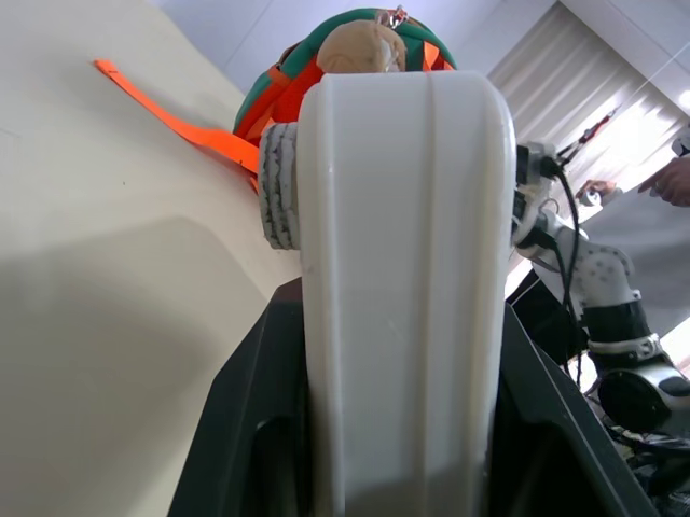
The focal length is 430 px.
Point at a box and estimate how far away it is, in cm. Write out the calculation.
Position in the image: (405, 270)
Endpoints: (303, 294), (502, 294)
Size in pixels = 502 − 303 = 199 px
Actual size ≈ 2.8 cm
Depth = focal length × actual size / size in pixels = 430 × 2.8 / 199 = 6.1 cm
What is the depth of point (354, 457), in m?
0.060
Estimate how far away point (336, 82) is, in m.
0.061
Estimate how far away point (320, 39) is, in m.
0.442
